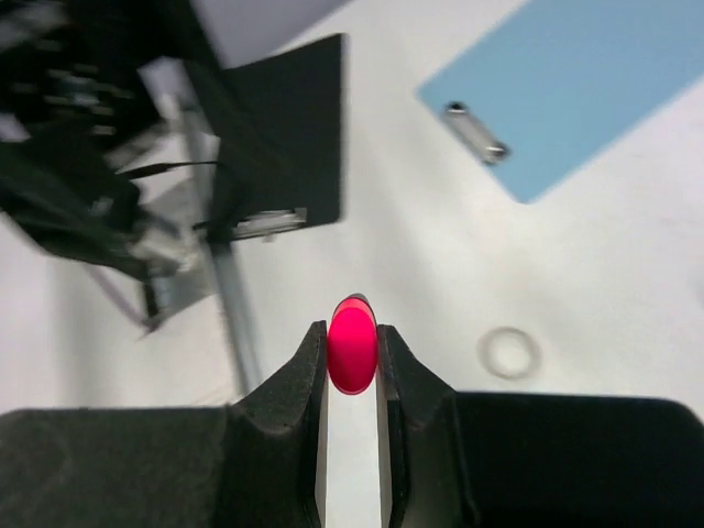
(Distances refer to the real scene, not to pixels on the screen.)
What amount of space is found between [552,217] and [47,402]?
28.70 inches

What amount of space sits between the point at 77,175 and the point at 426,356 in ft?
1.11

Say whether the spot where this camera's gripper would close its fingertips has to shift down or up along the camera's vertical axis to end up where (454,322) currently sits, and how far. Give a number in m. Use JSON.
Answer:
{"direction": "down", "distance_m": 0.034}

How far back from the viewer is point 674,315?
37.2 cm

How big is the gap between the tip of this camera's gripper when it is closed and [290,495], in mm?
91

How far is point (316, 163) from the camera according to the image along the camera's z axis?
0.57m

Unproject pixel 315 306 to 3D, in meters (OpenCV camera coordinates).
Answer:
(-0.050, 0.046, 0.511)

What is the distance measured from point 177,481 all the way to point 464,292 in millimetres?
435

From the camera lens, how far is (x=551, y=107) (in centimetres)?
47.3

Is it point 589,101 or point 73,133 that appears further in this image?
point 589,101

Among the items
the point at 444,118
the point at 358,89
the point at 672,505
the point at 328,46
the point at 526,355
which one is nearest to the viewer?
the point at 672,505

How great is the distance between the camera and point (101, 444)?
0.107 feet

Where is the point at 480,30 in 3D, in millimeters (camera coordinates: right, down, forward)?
(154, -298, 540)

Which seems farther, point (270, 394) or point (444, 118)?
point (444, 118)

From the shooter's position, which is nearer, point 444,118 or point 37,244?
point 37,244

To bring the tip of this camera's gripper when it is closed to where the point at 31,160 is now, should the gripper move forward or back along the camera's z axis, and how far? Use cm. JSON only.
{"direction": "forward", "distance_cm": 4.4}

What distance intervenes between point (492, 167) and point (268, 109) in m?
0.35

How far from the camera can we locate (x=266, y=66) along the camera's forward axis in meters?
0.67

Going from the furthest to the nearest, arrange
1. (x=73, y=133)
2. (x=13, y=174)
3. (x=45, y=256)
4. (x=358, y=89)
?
(x=45, y=256) > (x=358, y=89) > (x=73, y=133) > (x=13, y=174)

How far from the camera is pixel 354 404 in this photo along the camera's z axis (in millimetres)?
457

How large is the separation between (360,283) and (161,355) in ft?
0.96

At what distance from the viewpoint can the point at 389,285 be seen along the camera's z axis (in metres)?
0.48

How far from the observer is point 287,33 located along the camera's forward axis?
2.303 feet

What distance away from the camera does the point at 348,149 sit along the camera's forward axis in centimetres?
56.3

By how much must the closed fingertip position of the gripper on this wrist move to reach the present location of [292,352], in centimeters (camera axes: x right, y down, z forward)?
(-7.4, 7.6, 35.5)

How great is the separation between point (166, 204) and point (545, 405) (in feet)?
2.26

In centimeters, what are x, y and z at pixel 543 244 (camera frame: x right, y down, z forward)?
(18.7, -2.2, 43.2)
